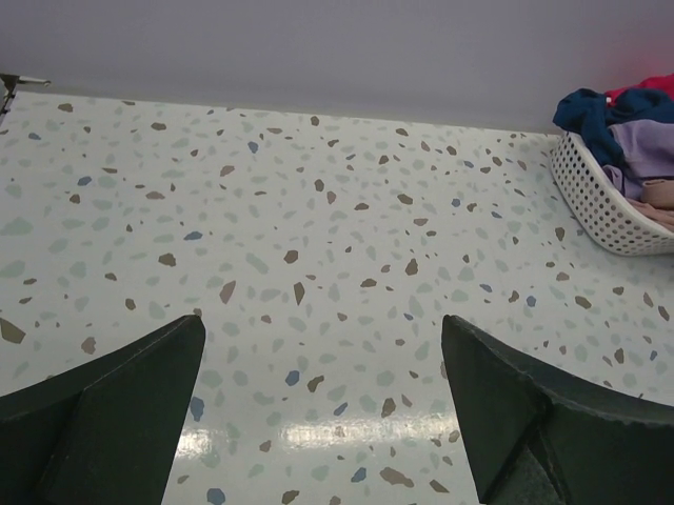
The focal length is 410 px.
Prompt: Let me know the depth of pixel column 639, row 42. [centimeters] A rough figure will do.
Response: about 57 cm

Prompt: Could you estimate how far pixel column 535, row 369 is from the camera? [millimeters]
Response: about 93 mm

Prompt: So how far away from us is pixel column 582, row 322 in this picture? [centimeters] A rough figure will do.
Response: about 48 cm

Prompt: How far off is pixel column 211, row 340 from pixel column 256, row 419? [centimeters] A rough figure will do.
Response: about 9 cm

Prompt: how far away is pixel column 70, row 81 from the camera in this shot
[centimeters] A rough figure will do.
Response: about 54 cm

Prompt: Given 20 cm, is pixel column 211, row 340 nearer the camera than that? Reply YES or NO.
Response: NO

